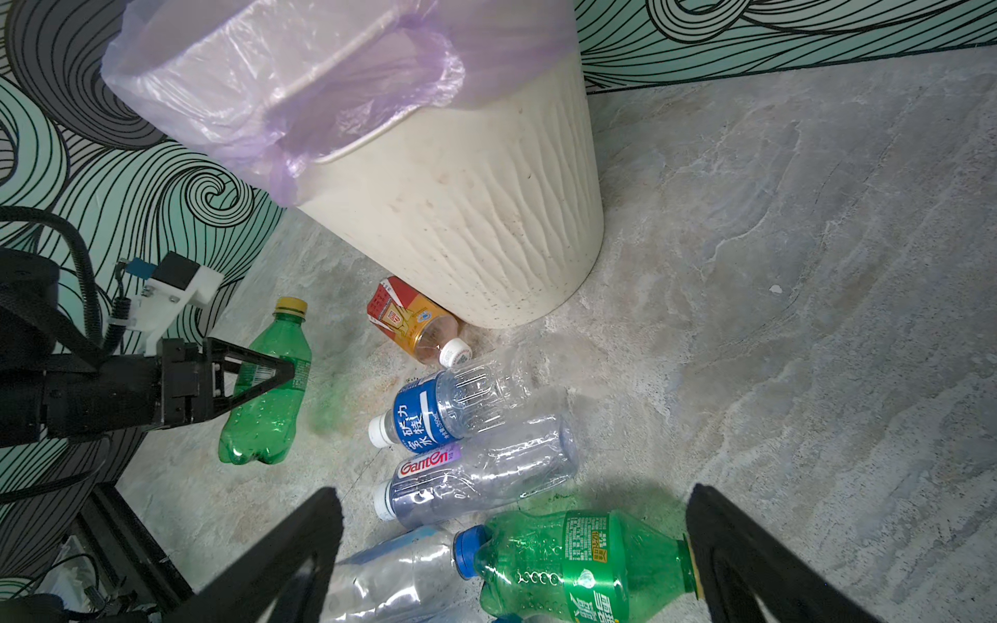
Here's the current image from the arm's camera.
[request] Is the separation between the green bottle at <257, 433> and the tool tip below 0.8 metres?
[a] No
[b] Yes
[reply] [b]
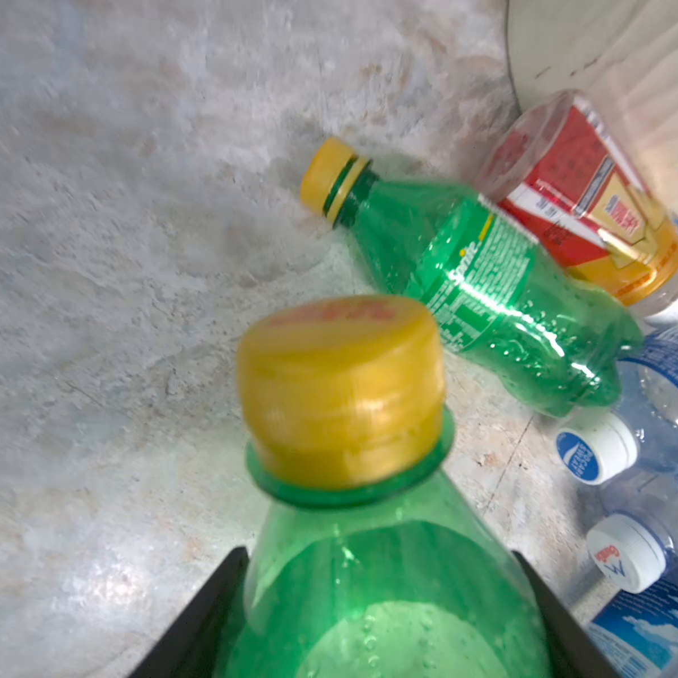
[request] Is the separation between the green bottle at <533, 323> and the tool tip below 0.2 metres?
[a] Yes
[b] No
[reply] [a]
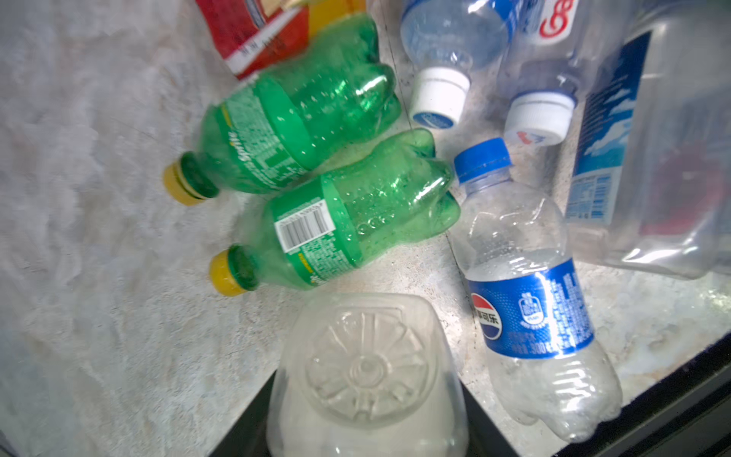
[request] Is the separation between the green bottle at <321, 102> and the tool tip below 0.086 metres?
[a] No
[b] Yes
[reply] [a]
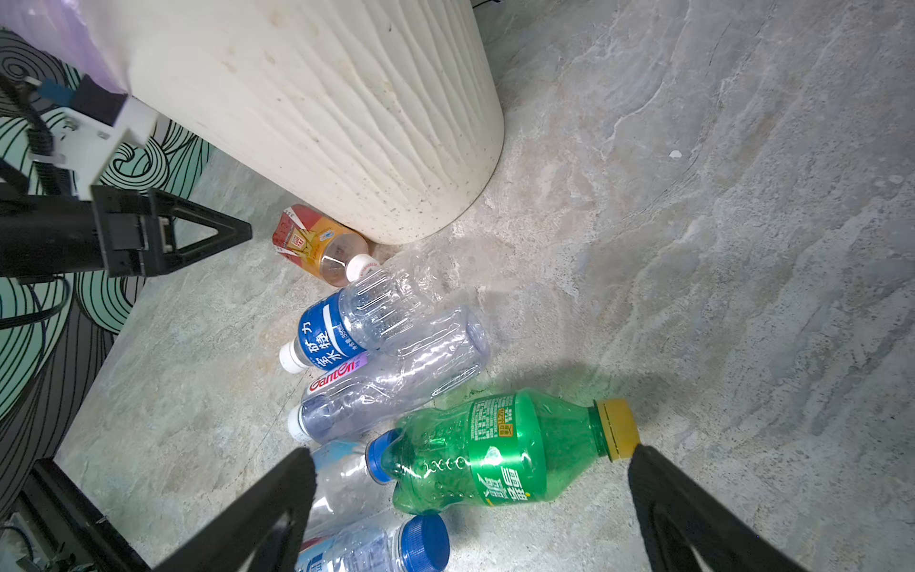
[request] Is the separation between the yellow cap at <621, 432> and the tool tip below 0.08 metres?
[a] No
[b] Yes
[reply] [a]
